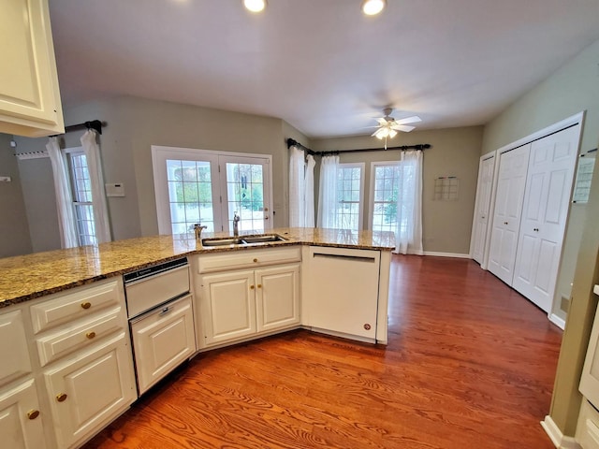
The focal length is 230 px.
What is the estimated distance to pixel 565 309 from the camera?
2.24 m

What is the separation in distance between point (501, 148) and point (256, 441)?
4.75 metres

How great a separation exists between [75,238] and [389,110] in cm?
528

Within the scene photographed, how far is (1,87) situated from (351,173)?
4.99m

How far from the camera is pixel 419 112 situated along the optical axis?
367 centimetres

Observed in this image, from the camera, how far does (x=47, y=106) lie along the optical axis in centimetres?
126

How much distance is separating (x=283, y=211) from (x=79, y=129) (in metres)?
3.11

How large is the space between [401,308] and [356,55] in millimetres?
2646

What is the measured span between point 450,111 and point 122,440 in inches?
198

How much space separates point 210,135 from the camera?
3.41 metres

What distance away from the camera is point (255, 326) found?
1.97 meters

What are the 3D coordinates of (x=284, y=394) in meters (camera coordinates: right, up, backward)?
(-0.10, -1.12, -1.52)

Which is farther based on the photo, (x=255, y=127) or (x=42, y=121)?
(x=255, y=127)

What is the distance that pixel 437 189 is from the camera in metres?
4.69

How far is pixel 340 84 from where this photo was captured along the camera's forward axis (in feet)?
8.88

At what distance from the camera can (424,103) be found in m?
3.28

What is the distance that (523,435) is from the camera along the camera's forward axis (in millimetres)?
1247

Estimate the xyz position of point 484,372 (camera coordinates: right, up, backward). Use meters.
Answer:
(1.35, -1.08, -1.68)

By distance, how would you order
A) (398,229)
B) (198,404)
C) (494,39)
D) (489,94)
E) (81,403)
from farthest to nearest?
1. (398,229)
2. (489,94)
3. (494,39)
4. (198,404)
5. (81,403)

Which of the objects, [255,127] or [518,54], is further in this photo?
[255,127]

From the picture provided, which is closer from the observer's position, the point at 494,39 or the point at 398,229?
the point at 494,39

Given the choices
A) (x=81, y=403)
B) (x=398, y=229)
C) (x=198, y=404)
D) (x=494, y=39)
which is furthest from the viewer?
(x=398, y=229)

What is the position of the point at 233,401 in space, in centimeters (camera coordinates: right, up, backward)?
(-42, -113, -147)
